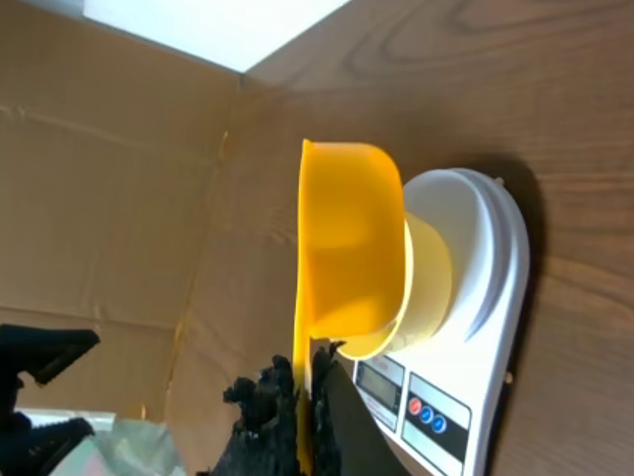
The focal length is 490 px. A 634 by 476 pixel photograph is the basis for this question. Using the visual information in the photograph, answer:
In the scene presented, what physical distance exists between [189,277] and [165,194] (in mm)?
193

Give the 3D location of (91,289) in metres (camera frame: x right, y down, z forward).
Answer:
(-0.475, 0.108, 1.006)

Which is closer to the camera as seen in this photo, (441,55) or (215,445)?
(441,55)

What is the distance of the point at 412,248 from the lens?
1.042ft

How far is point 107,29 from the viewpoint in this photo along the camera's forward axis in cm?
97.1

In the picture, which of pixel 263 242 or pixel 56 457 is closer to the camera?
pixel 56 457

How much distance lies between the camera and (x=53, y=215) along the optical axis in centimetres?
96.1

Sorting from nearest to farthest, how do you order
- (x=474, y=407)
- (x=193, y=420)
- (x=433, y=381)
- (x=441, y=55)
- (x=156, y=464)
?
(x=474, y=407) < (x=433, y=381) < (x=441, y=55) < (x=193, y=420) < (x=156, y=464)

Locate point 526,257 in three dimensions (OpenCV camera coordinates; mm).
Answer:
(136, 13, 329)

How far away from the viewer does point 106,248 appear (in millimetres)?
1010

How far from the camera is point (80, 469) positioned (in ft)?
3.472

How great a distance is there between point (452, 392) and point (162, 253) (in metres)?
0.835

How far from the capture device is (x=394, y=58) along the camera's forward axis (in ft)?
1.773

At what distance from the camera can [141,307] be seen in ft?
3.456

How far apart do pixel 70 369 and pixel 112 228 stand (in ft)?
1.017

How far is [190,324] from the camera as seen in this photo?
1046mm

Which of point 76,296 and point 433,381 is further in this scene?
point 76,296

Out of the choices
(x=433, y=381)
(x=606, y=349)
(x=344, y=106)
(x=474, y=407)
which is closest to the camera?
(x=606, y=349)

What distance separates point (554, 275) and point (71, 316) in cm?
95.6

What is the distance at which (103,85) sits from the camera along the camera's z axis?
978 mm

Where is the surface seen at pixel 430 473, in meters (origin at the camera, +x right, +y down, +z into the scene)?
(0.085, 0.177, 0.375)

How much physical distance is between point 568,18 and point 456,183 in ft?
0.456

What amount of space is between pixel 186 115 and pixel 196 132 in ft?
0.137
